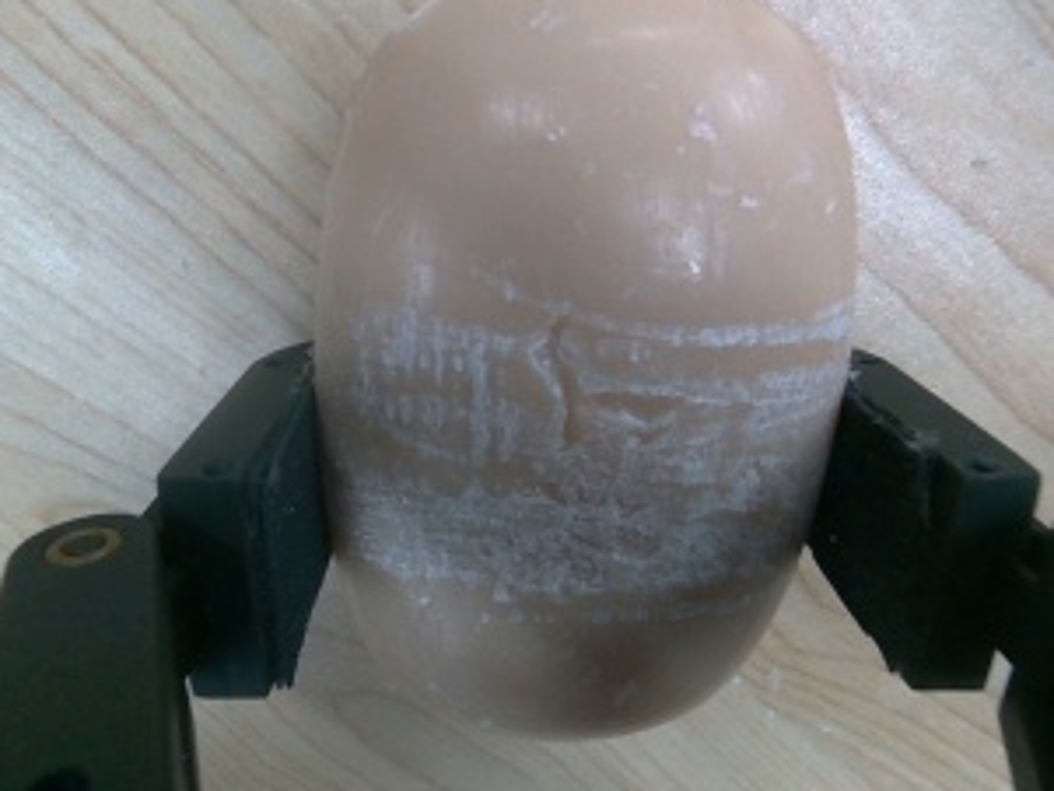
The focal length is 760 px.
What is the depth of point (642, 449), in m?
0.072
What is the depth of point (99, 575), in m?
0.063
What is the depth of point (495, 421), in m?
0.071
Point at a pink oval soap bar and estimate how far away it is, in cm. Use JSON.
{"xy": [590, 239], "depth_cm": 6.5}
